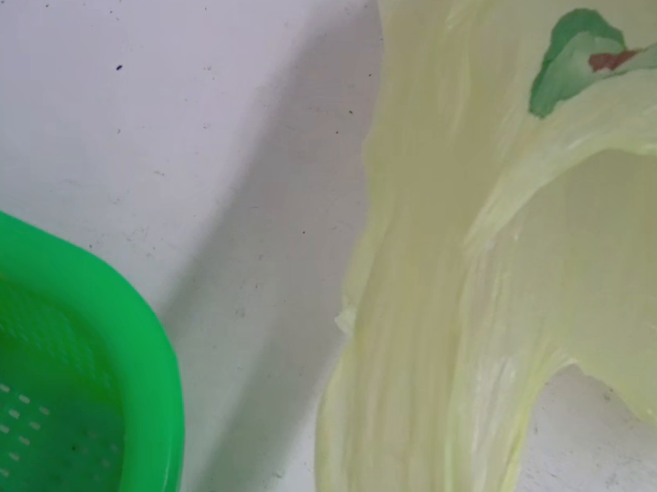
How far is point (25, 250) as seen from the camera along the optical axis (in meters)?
0.170

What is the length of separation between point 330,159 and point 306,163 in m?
0.013

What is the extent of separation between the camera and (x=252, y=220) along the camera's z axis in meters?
0.283

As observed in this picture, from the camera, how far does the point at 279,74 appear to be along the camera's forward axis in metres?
0.317

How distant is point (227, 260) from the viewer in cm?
27.4

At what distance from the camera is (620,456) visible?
0.793 ft

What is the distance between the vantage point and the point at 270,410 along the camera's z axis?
0.246m

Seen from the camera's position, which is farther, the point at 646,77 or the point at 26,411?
the point at 26,411

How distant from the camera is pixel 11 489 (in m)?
0.228

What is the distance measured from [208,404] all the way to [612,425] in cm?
17.5

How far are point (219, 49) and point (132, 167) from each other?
89 mm

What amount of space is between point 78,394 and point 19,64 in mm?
203

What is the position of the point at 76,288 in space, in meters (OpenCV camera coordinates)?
(-0.077, 0.012, 0.164)

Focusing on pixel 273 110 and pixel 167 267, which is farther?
pixel 273 110

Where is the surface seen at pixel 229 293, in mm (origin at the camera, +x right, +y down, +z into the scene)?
(-49, 22, 267)

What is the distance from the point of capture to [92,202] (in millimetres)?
287

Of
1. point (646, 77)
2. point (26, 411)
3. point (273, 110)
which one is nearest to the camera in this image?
point (646, 77)

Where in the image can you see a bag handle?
(396,487)
